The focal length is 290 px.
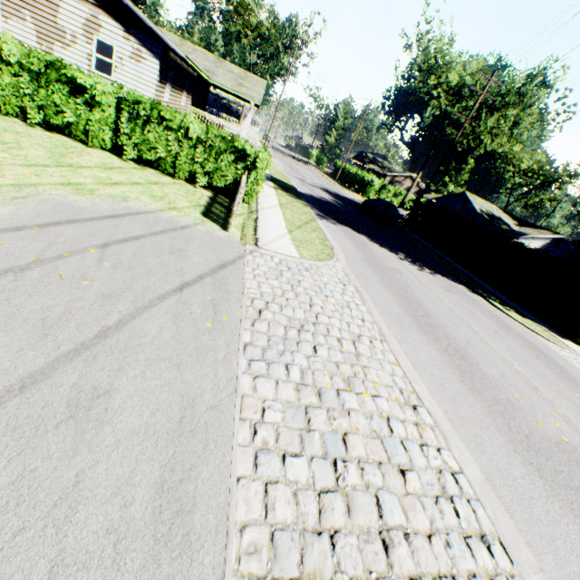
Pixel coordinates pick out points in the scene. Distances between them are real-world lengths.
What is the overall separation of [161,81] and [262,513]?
20.9 m

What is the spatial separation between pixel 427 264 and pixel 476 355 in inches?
390

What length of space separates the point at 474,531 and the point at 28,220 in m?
8.06

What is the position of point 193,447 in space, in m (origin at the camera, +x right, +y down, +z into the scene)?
(-0.98, 1.60, 2.94)

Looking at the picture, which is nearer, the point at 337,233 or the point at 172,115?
the point at 172,115

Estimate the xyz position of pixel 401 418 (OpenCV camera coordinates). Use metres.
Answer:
(1.69, 1.96, 4.43)

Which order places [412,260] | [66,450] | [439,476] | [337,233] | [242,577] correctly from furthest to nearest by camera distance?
[412,260], [337,233], [439,476], [66,450], [242,577]

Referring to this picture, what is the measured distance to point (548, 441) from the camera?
5.60 m

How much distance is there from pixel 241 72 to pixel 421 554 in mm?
34403

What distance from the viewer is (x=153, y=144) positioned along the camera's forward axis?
1048 centimetres

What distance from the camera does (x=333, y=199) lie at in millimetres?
25719

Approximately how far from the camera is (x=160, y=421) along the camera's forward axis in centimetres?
303

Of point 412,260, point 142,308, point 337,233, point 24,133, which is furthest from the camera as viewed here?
point 412,260

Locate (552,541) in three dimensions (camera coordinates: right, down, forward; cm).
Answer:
(329, 315, 363)

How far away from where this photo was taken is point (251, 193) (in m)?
11.7

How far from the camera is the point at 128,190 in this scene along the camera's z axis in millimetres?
8281

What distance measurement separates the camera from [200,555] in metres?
2.26

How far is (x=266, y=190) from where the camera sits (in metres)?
16.2

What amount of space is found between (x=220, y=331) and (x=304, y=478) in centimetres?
242

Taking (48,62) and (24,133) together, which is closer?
(24,133)

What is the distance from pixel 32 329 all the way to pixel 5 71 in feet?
36.8

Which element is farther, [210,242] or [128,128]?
[128,128]

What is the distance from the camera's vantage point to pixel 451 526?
3230mm
